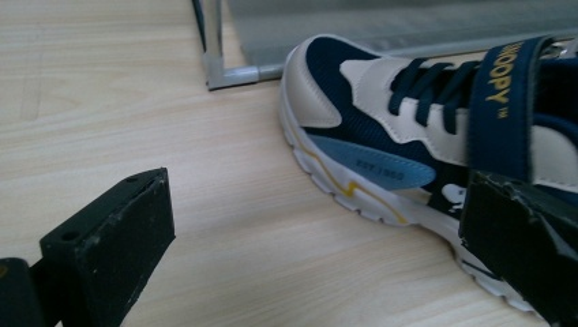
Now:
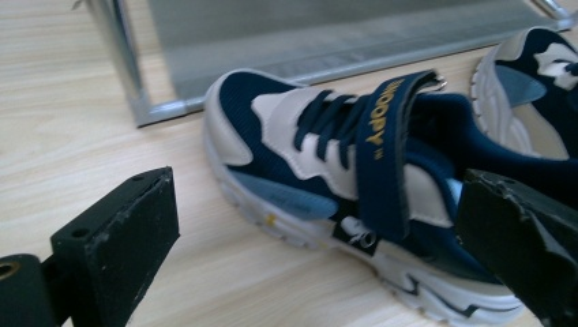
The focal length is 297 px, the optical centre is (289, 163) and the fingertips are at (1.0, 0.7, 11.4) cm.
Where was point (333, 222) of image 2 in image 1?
[427, 192]
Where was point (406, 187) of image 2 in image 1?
[533, 150]
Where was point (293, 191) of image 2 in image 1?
[386, 156]
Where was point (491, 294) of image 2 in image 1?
out of view
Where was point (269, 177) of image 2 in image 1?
[358, 141]
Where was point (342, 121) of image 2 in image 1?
[442, 88]
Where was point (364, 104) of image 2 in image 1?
[471, 69]
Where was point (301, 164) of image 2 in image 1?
[397, 128]
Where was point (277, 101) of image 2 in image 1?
[366, 67]
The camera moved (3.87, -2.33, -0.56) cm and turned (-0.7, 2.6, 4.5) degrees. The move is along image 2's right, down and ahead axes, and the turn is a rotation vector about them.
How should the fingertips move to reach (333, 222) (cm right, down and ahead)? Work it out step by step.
Same point in image 1: (427, 192)
Lens distortion: small
With the camera's turn undone = (427, 192) rotated by (0.7, -2.6, -4.5) degrees = (412, 178)
Parallax in x = 412 - 333 = 79 px
Pixels from centre = 412 - 289 = 123 px
Depth = (focal length * move right - pixels from centre * move ahead) / parallax = (297 * 3.87 - 123 * (-0.56)) / 79 = (1149.39 - (-68.88)) / 79 = 1218.27 / 79 = 15.4 cm
Right of the camera = (x - centre x) * depth / focal length = (333 - 289) * 15.4 / 297 = 2.3 cm
Down from the camera = (y - centre y) * depth / focal length = (222 - 163) * 15.4 / 297 = 3.1 cm
Offset = (right, down, depth) - fingertips = (2.3, 3.1, 15.4) - (1.0, 0.7, 11.4) = (1.3, 2.4, 4.0) cm
Is that point where the fingertips would close? no
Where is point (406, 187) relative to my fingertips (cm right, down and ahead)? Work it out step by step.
Same point in image 1: (533, 150)
Lens distortion: small
With the camera's turn undone = (533, 150) rotated by (0.7, -2.6, -4.5) degrees = (510, 129)
Parallax in x = 510 - 406 = 104 px
Pixels from centre = 510 - 289 = 221 px
Depth = (focal length * move right - pixels from centre * move ahead) / parallax = (297 * 3.87 - 221 * (-0.56)) / 104 = (1149.39 - (-123.76)) / 104 = 1273.15 / 104 = 12.2 cm
Right of the camera = (x - centre x) * depth / focal length = (406 - 289) * 12.2 / 297 = 4.8 cm
Down from the camera = (y - centre y) * depth / focal length = (187 - 163) * 12.2 / 297 = 1.0 cm
Offset = (right, down, depth) - fingertips = (4.8, 1.0, 12.2) - (1.0, 0.7, 11.4) = (3.8, 0.3, 0.8) cm
Is that point where the fingertips would close? maybe
